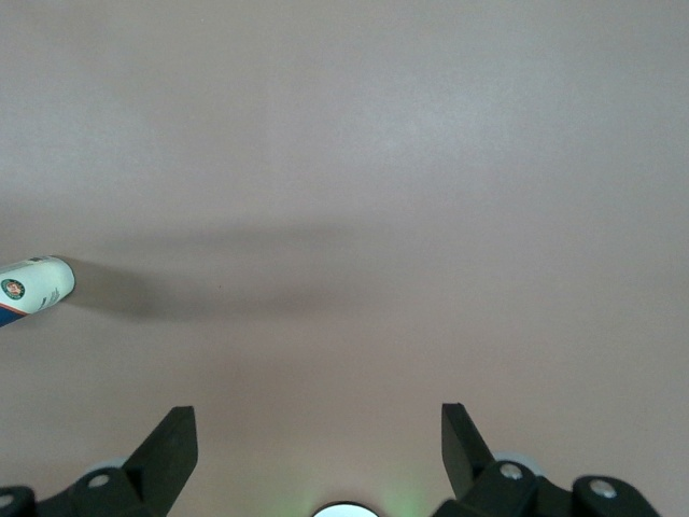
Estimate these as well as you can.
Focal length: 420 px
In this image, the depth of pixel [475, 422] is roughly 65.9 cm.
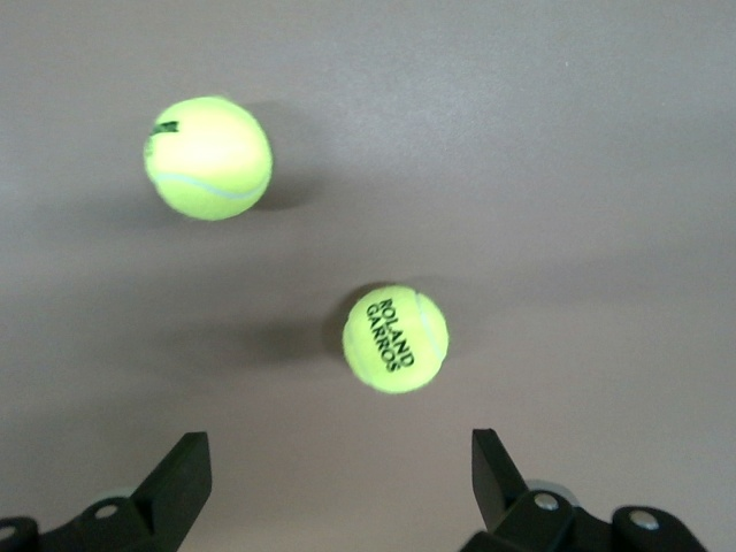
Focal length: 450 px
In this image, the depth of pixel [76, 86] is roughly 26.6 cm.
